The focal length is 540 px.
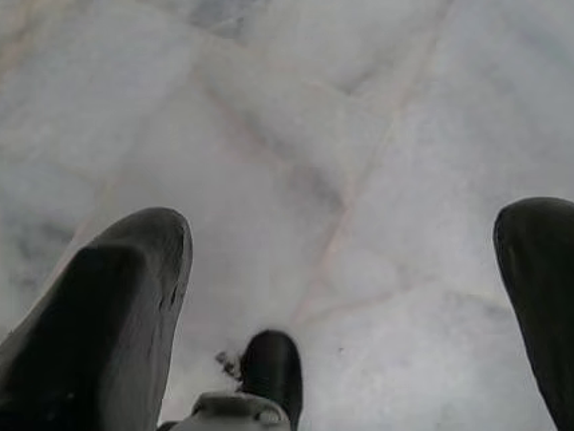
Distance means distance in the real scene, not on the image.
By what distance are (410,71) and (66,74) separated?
428 mm

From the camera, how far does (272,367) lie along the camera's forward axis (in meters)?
0.616

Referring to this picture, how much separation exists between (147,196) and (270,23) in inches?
10.25

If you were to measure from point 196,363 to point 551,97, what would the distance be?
0.527 m

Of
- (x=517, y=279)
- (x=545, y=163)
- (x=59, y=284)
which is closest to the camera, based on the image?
(x=59, y=284)

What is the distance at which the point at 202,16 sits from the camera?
0.670m

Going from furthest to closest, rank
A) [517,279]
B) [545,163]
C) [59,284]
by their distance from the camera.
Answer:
[545,163] → [517,279] → [59,284]

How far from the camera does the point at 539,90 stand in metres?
0.644

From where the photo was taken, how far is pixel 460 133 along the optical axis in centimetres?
64.5

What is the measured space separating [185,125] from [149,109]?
5.0cm

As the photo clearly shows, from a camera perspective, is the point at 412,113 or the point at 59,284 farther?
the point at 412,113

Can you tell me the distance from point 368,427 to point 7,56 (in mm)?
646

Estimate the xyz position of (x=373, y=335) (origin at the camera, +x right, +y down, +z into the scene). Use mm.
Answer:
(101, 141, 636)

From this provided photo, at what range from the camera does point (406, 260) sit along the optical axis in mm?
639

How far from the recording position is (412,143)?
2.122 ft

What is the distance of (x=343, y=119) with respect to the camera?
2.142ft

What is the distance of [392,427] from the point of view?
63.3cm

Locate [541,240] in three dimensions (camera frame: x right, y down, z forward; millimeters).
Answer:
(40, 4, 87)

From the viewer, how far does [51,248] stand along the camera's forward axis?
666 millimetres

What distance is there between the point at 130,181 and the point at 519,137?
0.470 m

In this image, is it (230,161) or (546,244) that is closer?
(546,244)

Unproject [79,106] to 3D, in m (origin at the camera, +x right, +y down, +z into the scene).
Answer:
(-0.262, -0.137, 0.673)

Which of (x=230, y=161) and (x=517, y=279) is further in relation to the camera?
(x=230, y=161)
